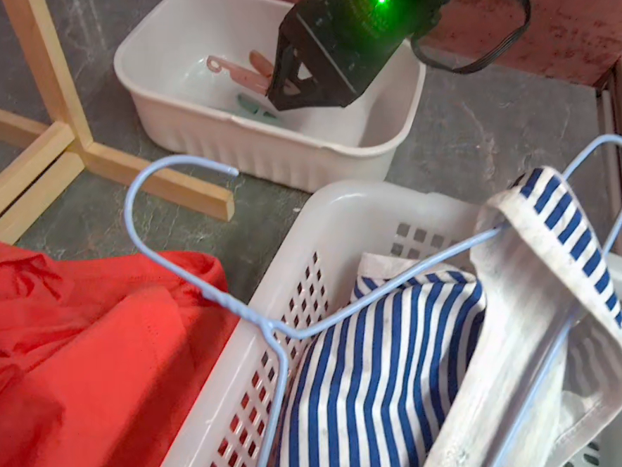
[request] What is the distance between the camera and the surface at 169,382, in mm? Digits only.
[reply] 274
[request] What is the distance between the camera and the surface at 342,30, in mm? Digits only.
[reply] 317
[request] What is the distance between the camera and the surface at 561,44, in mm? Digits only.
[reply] 590
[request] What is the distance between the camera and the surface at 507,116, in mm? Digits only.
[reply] 500
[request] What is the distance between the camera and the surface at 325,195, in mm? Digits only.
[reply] 267
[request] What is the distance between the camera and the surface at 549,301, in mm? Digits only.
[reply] 220
